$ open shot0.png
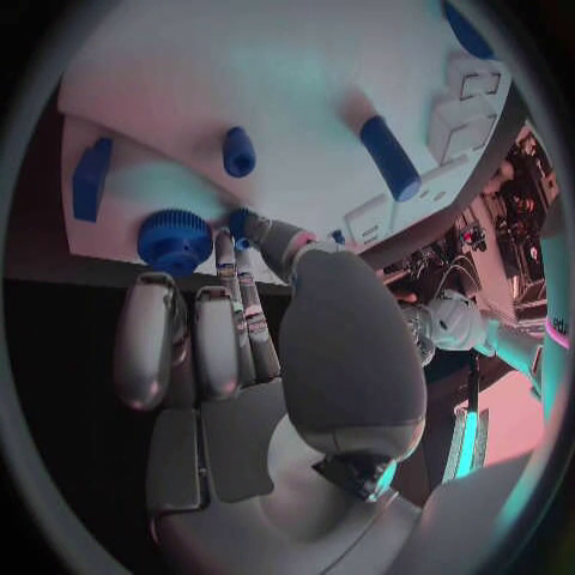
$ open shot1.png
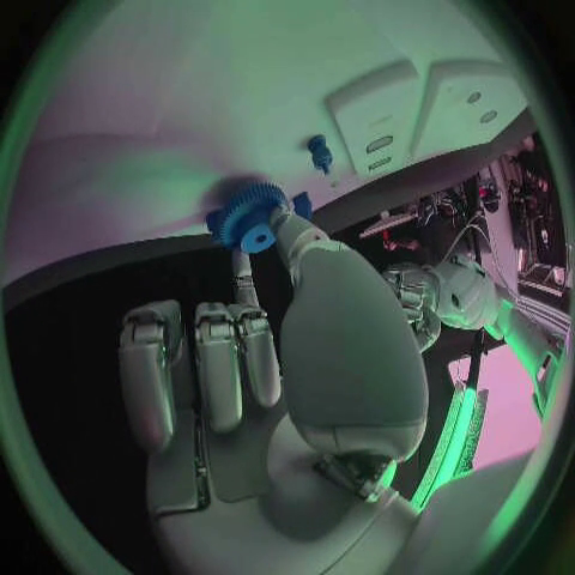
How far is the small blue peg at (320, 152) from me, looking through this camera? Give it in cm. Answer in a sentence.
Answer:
The range from the camera to the small blue peg at (320, 152) is 9.4 cm.
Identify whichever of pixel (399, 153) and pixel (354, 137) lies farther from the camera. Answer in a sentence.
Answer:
Given pixel (399, 153) and pixel (354, 137), the farther one from the lens is pixel (399, 153).
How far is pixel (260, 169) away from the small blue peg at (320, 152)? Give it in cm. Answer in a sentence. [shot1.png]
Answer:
The actual distance between pixel (260, 169) and the small blue peg at (320, 152) is close to 4.5 cm.
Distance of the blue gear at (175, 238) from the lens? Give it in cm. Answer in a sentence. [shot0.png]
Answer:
The scene depth at the blue gear at (175, 238) is 9.7 cm.
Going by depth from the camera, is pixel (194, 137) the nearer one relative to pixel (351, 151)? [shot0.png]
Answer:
yes
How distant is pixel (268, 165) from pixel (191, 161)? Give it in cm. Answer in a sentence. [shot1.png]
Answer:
The estimated distance from pixel (268, 165) to pixel (191, 161) is 5.7 cm.
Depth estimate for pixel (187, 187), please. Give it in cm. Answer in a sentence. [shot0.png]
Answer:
The z-distance from the camera to pixel (187, 187) is 8.0 cm.
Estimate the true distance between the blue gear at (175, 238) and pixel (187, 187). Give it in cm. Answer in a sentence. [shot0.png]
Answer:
The distance of the blue gear at (175, 238) from pixel (187, 187) is about 3.2 cm.
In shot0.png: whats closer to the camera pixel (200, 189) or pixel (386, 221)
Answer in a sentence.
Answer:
From the camera's viewpoint, the closer of pixel (200, 189) and pixel (386, 221) is pixel (200, 189).
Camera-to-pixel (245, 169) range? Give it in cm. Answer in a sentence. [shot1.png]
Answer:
The estimated depth of pixel (245, 169) from the camera is 10.2 cm.
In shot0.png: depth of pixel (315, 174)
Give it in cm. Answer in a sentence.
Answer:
In camera coordinates, pixel (315, 174) has a depth of 9.4 cm.
